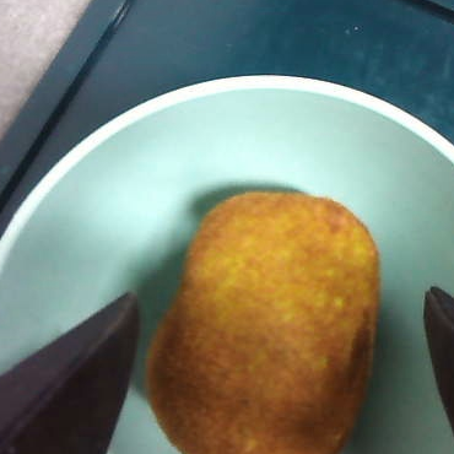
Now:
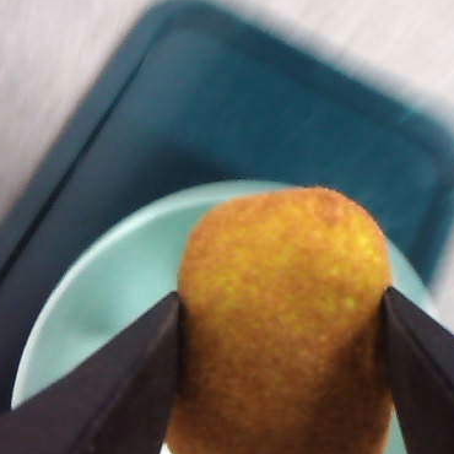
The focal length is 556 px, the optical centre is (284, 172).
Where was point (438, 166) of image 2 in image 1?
out of view
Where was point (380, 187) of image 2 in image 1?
[453, 93]
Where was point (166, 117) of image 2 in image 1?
[183, 25]
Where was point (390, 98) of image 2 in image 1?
out of view
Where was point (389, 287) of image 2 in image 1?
on the gripper
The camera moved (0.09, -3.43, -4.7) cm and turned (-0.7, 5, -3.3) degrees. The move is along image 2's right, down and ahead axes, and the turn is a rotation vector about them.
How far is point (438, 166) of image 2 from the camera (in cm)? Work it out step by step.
In image 1: out of view, so can't triangulate
Estimated depth: about 25.6 cm
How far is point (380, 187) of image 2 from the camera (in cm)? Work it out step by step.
In image 1: (453, 93)
Lens distortion: small
With the camera's turn undone = (453, 93) rotated by (0.7, -5, 3.3) degrees = (406, 96)
Shift in y = 96 - 187 = -91 px
Pixels from centre = 96 - 172 = -76 px
Depth = (focal length * move down - pixels from centre * move ahead) / shift = (556 * (-3.43) - (-76) * (-4.7)) / (-91) = (-1907.08 - 357.2) / (-91) = -2264.28 / (-91) = 24.9 cm
